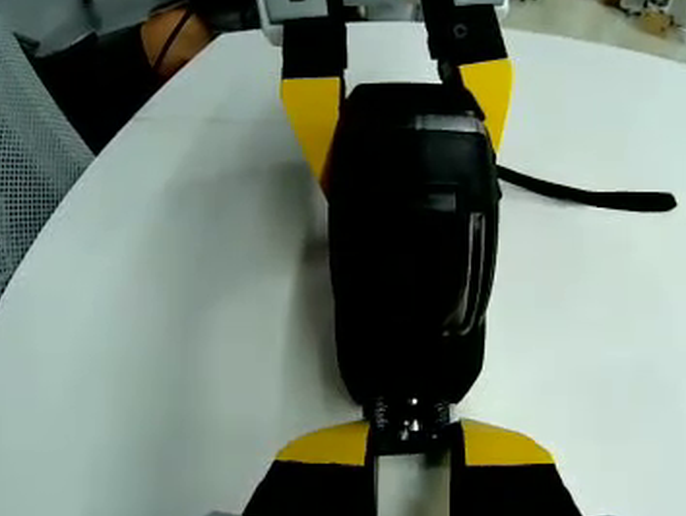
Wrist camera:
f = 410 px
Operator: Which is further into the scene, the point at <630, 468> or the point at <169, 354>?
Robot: point at <169, 354>
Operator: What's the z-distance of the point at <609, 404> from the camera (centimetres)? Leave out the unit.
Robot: 12.8
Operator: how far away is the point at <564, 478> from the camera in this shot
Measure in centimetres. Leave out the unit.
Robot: 11.4
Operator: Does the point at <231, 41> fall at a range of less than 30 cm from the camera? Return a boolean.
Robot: False
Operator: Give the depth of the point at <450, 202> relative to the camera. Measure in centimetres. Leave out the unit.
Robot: 9.5
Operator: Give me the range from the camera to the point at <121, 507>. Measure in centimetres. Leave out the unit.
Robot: 11.8
